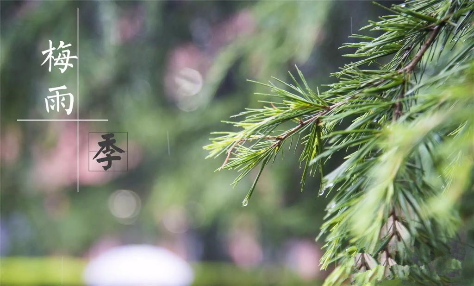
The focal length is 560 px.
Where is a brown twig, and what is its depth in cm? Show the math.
Location: (334, 105)
Endpoints: (222, 166), (444, 22)
Apparent size = sqrt((444 - 222)^2 + (166 - 22)^2) = 265 px
Actual size ≈ 21.0 cm
Depth = focal length * actual size / apparent size = 560 * 21.0 / 265 = 44.4 cm
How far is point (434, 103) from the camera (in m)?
0.418
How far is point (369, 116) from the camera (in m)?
0.434
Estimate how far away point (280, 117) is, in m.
0.456
